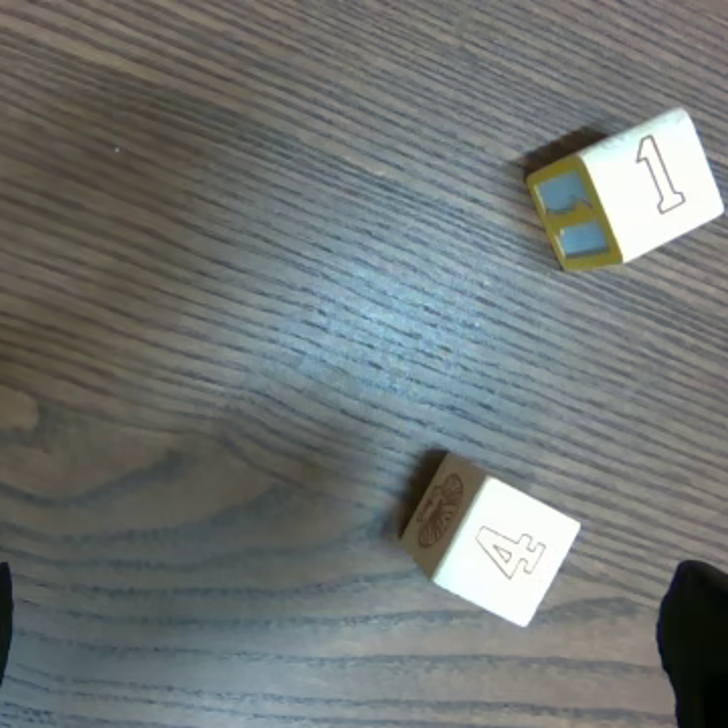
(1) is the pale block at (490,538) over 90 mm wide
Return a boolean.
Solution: False
